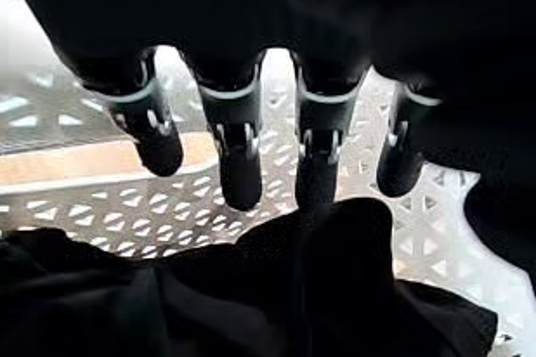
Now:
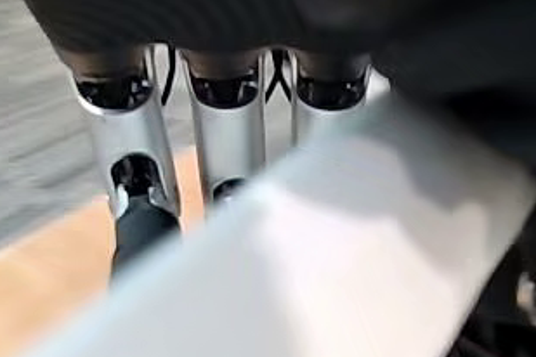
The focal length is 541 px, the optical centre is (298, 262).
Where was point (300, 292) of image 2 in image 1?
moved
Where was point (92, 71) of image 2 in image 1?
on the gripper
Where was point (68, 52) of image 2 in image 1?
on the gripper
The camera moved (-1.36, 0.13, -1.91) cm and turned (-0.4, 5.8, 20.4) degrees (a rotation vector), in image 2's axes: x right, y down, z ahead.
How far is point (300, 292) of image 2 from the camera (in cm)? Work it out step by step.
Match in image 1: it moved, so can't triangulate
Depth ≈ 6.1 cm
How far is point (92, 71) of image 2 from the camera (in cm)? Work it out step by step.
Match in image 1: it moves with the camera, so can't triangulate
Depth ≈ 10.2 cm
